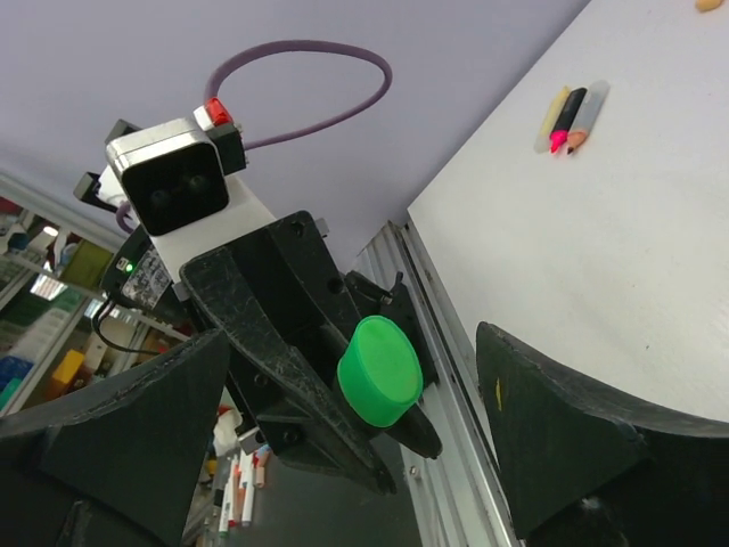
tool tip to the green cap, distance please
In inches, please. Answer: 0.8
